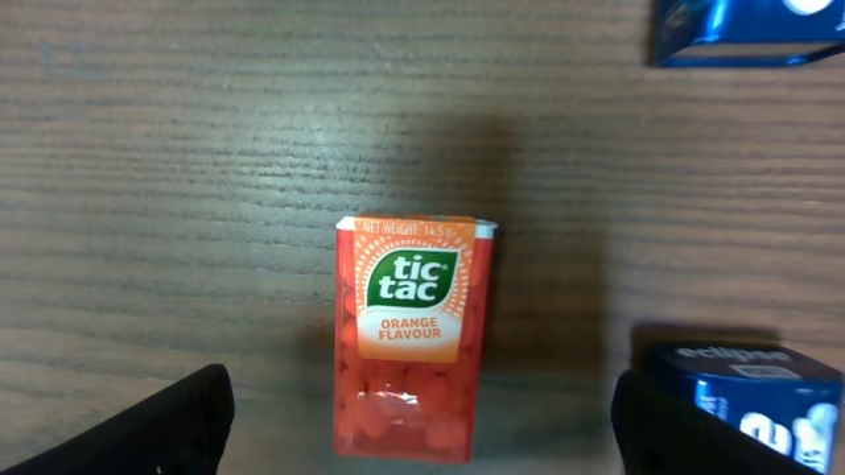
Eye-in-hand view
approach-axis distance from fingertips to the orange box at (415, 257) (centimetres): 1.5
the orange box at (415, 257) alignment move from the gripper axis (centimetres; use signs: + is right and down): (-0.1, -2.7)
